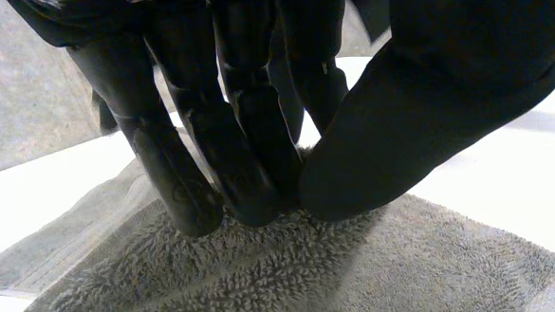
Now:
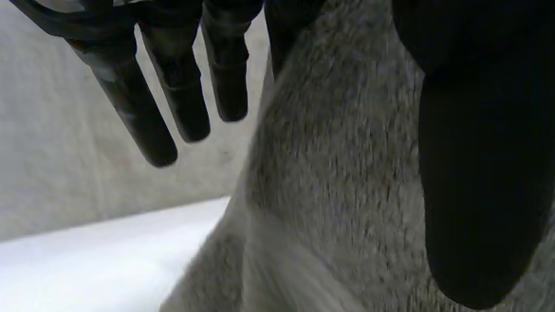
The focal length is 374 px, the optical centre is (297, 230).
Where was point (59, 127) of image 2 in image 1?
[49, 66]
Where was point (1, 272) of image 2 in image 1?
[44, 180]
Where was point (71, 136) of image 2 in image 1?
[60, 72]
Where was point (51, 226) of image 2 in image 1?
[63, 145]
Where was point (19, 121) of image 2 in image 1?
[18, 66]
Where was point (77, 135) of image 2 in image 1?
[64, 71]
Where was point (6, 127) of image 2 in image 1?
[10, 72]
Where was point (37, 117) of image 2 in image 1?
[30, 60]
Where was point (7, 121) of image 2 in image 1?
[9, 67]
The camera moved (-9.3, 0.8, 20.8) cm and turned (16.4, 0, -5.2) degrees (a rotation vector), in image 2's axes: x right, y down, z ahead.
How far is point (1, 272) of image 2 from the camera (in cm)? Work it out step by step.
Match in image 1: (44, 180)
Lens distortion: small
With the camera's turn undone = (44, 180) rotated by (-16.4, 0, 5.2) degrees = (46, 265)
Disparity in x = 46 - 1 = 45 px
Pixels from centre = 46 - 297 = -251 px
Depth = (focal length * move right - pixels from centre * move ahead) / disparity = (374 * (-9.3) - (-251) * 20.8) / 45 = (-3478.2 - (-5220.8)) / 45 = 1742.6 / 45 = 38.7 cm
